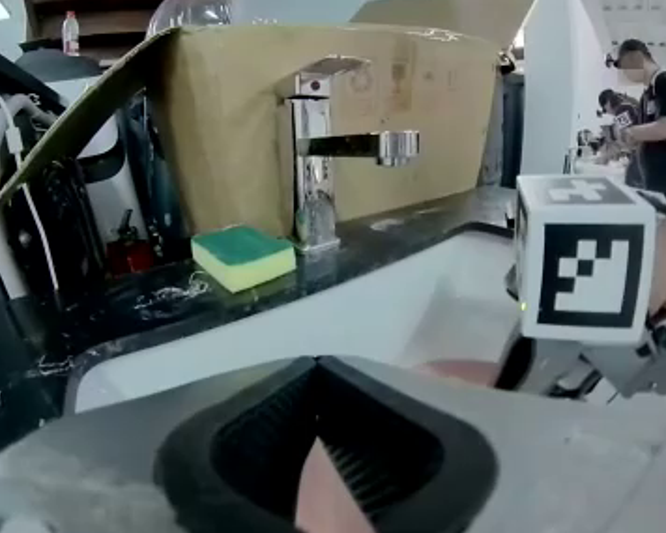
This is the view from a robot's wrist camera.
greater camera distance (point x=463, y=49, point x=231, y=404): Point x=463, y=49
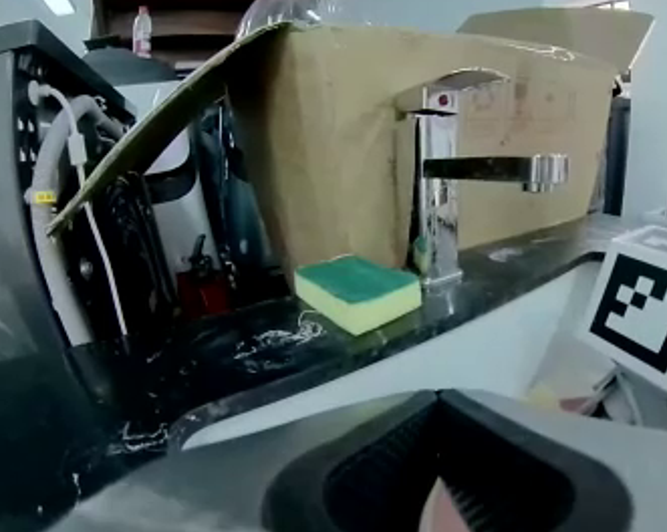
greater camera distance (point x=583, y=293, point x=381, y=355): Point x=583, y=293
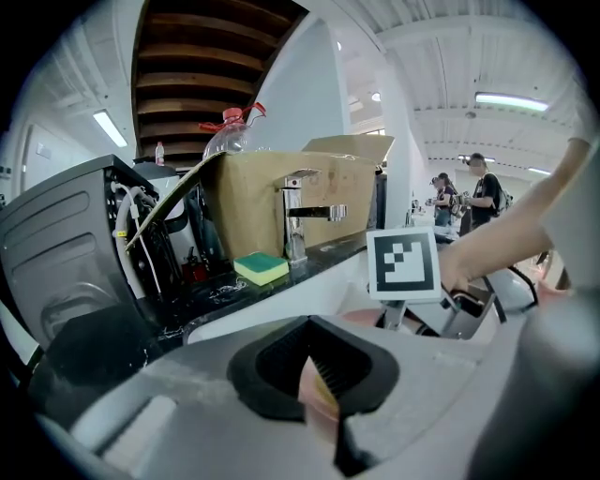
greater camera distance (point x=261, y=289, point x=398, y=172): Point x=398, y=172
